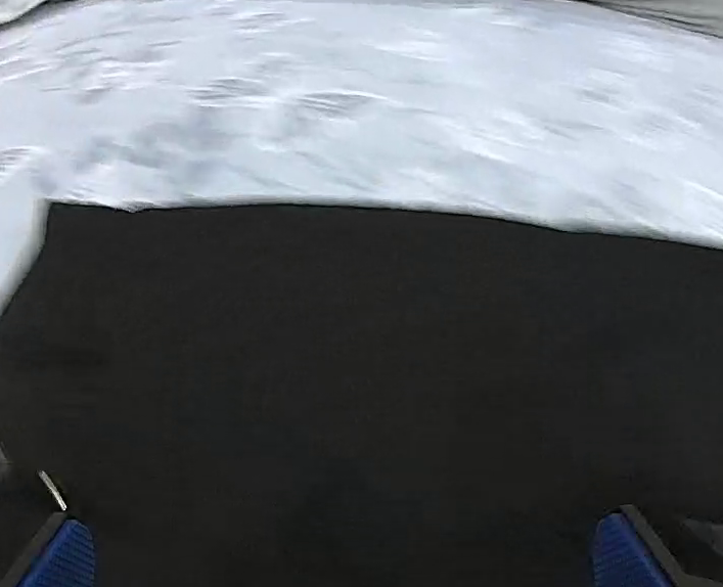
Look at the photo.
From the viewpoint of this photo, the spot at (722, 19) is 653 millimeters away.
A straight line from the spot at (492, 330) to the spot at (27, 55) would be 506 millimeters long.
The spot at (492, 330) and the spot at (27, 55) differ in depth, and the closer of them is the spot at (492, 330).
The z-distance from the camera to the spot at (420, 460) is 229 millimeters.
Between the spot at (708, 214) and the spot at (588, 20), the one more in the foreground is the spot at (708, 214).
